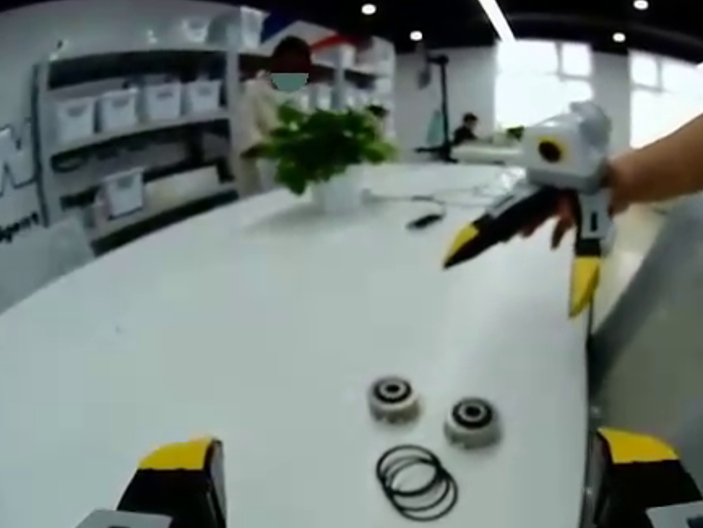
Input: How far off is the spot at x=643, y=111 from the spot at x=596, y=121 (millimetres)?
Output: Around 4787 millimetres.
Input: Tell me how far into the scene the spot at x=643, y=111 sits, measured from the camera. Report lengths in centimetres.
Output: 292.4 centimetres.
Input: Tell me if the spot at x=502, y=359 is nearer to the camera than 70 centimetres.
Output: Yes
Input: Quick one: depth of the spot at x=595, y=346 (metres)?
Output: Close to 0.301 metres.
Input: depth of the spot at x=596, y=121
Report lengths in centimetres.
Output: Roughly 22.6 centimetres from the viewpoint.
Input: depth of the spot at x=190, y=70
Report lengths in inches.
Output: The camera is 89.1 inches from the spot at x=190, y=70.
